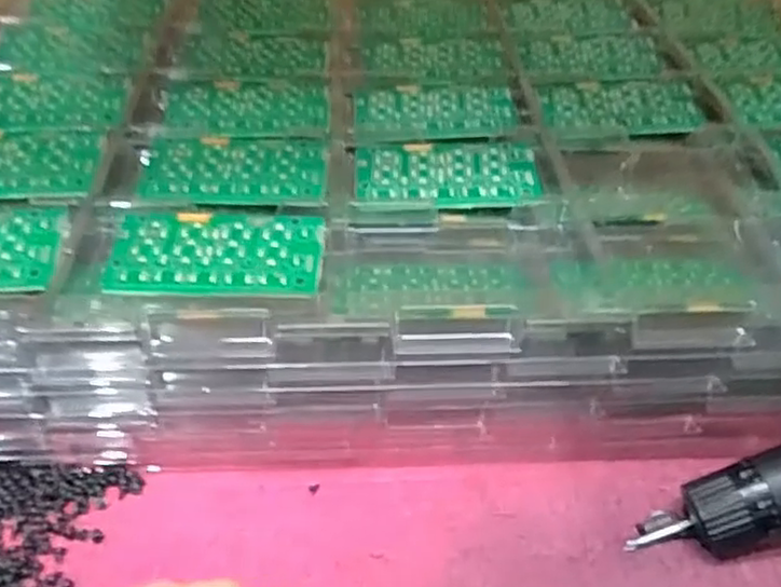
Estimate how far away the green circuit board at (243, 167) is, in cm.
38.8
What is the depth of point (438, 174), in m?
0.390
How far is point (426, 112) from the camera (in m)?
0.442
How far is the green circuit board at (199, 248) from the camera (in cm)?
33.6
